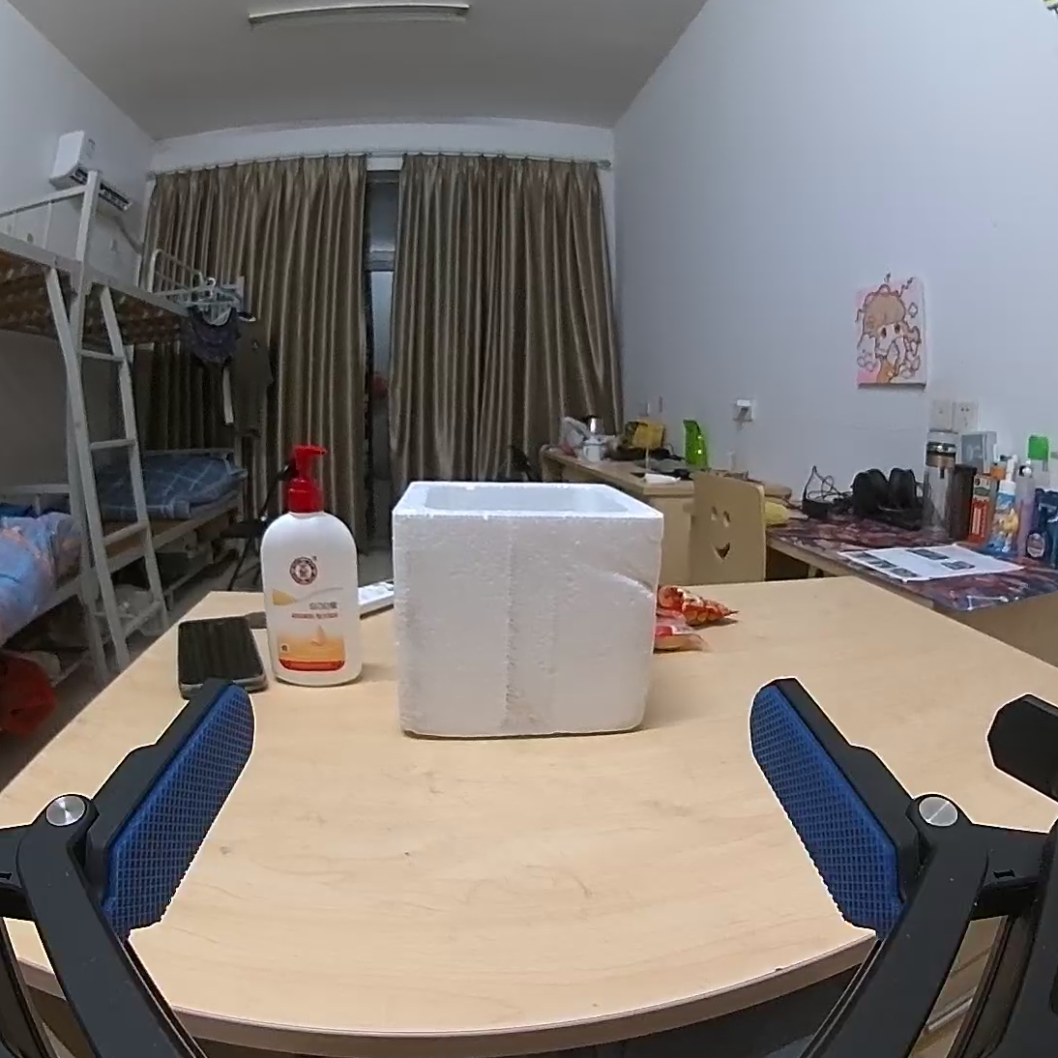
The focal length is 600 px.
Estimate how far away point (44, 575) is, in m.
1.230
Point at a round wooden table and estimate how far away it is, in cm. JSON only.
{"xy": [497, 852], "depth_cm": 27.8}
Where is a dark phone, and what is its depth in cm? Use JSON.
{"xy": [221, 654], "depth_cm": 48.6}
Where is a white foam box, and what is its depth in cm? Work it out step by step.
Position in the image: (526, 605)
Endpoints: (395, 610), (655, 610)
Apparent span = 655 − 395 = 260 px
Physical span ≈ 17.2 cm
Depth = focal length × physical span ÷ apparent span = 600 × 17.2 ÷ 260 = 39.7 cm
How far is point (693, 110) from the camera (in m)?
2.417
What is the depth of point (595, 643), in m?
0.387
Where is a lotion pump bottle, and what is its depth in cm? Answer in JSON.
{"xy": [310, 586], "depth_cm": 45.0}
